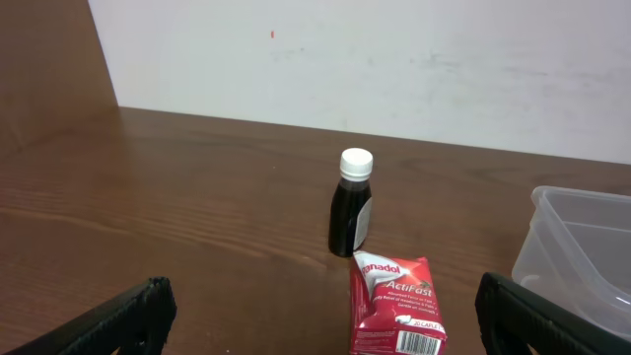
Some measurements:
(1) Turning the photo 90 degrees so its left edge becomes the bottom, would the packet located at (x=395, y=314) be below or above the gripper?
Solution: above
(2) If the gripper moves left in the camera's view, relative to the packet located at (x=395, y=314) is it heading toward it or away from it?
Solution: away from it
